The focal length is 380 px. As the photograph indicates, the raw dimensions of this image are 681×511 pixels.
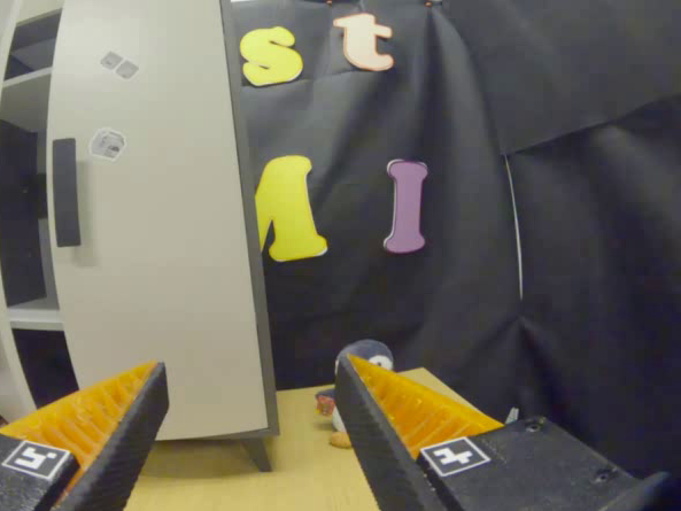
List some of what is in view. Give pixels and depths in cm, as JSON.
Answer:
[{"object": "penguin toy", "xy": [369, 347], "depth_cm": 68.8}]

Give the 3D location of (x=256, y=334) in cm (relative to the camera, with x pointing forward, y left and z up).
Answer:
(44.8, 10.1, -11.5)

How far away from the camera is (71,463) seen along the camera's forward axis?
0.198ft

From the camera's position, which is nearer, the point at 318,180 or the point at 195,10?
the point at 195,10

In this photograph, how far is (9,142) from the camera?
483 mm

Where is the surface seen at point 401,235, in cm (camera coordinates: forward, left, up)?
(103.7, -17.4, 5.9)

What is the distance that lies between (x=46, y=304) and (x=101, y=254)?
0.351m

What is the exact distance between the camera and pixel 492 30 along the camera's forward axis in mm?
875

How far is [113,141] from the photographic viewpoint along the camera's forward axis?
37.6 centimetres

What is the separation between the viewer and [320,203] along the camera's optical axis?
0.980m

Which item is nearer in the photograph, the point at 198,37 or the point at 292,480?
the point at 198,37

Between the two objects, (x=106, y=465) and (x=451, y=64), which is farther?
(x=451, y=64)

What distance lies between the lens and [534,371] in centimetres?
104.4

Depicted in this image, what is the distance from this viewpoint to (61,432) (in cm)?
7.5

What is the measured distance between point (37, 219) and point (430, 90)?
115.2cm

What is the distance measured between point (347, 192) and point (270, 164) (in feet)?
0.738

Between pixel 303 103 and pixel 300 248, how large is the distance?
1.520 ft

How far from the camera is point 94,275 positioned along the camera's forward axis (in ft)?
1.244
